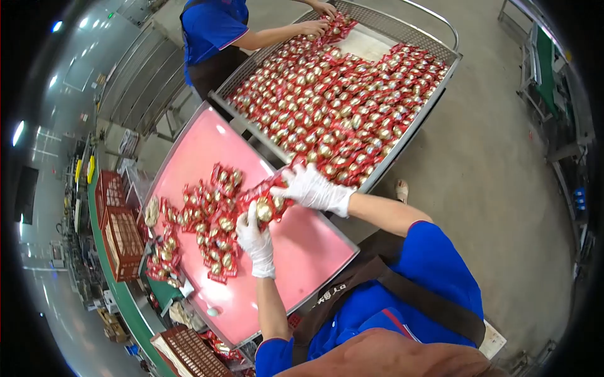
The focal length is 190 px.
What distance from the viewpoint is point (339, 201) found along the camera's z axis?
16.30 inches

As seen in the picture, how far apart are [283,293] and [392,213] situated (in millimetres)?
525

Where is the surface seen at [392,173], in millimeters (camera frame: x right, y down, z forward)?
(621, -105, 1306)

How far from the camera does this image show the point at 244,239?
0.452 metres

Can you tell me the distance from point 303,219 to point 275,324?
1.205ft

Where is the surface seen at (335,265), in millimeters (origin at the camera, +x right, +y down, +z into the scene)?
(98, 265, 626)

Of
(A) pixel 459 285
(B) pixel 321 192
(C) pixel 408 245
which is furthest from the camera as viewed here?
(B) pixel 321 192

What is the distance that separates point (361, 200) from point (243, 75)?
880 mm

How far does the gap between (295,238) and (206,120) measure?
752mm

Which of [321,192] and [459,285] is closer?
[459,285]

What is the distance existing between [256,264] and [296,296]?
0.316 meters

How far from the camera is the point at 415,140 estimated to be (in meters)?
1.313

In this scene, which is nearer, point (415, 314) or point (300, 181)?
point (415, 314)

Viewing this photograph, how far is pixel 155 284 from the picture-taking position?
0.926 metres

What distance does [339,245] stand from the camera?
2.067ft

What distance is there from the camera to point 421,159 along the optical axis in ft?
4.202

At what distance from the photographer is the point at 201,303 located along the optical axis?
0.778 meters

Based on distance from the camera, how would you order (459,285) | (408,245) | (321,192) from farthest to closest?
1. (321,192)
2. (408,245)
3. (459,285)

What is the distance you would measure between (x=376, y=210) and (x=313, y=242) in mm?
320

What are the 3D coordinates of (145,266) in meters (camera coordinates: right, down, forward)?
(-1.012, 0.493, 0.821)

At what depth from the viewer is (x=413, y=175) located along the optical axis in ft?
4.204

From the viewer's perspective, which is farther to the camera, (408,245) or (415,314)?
(408,245)

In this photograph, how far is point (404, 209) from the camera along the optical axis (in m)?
0.360
